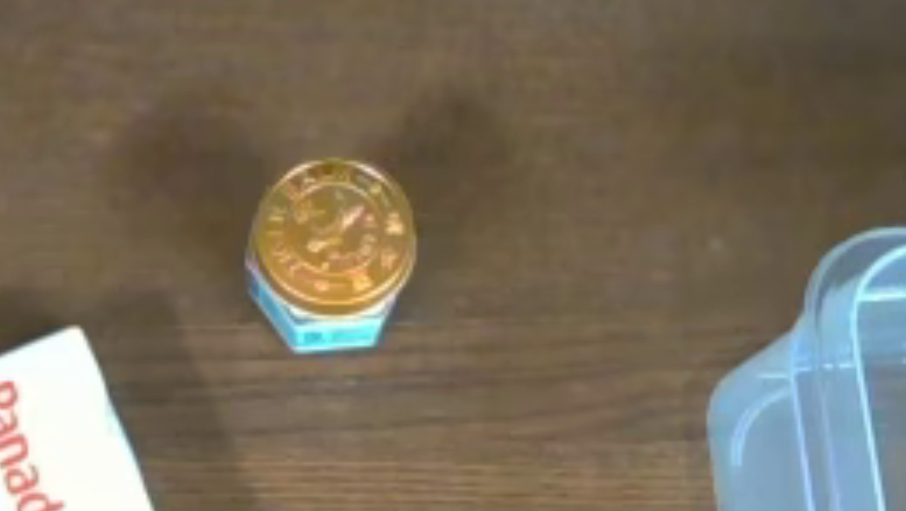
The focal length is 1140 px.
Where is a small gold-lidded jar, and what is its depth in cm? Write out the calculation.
Pixel: (334, 229)
Opposite edges: (246, 255), (414, 255)
Span in the image = 414 − 246 = 168 px
Real span ≈ 4.1 cm
Distance = focal length × real span / span in the image = 1140 × 4.1 / 168 = 27.8 cm
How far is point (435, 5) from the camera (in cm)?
35.1
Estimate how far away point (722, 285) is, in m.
0.337
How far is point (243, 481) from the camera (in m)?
0.309
